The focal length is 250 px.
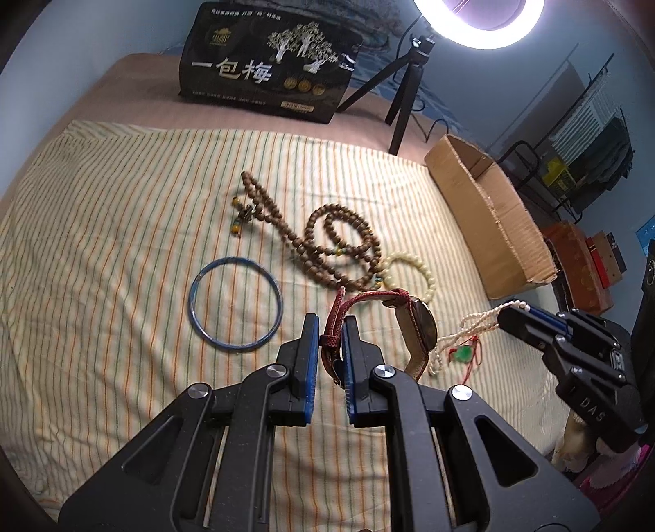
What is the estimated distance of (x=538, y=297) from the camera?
34.1cm

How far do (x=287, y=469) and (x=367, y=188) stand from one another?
28.5 centimetres

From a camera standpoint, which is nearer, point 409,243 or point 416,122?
point 409,243

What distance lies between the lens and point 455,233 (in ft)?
1.010

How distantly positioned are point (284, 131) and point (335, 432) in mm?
326

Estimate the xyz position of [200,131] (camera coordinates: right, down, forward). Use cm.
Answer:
(-14.4, -14.3, 23.4)

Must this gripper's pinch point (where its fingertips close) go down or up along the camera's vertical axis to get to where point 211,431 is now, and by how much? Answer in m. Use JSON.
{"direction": "down", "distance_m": 0.018}

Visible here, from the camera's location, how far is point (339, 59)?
266 mm

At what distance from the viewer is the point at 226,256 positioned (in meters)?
0.184

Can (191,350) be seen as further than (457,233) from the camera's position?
No

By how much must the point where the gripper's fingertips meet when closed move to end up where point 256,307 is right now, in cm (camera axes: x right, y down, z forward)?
(-5.1, 0.1, 4.3)

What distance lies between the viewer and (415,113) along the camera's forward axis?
526mm

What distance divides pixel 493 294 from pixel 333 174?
0.799 feet

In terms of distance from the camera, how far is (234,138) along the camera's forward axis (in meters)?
0.248

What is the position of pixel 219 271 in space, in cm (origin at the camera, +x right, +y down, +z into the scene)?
(-8.1, 1.0, 17.6)

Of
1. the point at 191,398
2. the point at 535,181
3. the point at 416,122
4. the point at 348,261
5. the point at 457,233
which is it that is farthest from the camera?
the point at 535,181

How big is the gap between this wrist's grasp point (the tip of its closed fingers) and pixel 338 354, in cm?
2.4

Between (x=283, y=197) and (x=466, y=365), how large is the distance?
250mm

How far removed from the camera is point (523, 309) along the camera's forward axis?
0.433ft

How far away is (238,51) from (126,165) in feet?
0.650

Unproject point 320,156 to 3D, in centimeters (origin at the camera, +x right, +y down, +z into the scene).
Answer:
(-0.9, -12.2, 28.4)

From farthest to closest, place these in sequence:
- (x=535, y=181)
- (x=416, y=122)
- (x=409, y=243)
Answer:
(x=535, y=181)
(x=416, y=122)
(x=409, y=243)

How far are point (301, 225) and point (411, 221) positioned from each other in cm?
13.9

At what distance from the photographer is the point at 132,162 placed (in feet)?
0.604

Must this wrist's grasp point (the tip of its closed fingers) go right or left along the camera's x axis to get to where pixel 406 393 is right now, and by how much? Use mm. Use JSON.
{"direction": "right", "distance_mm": 24}

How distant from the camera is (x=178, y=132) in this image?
0.222 metres

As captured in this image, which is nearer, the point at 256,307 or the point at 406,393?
the point at 406,393
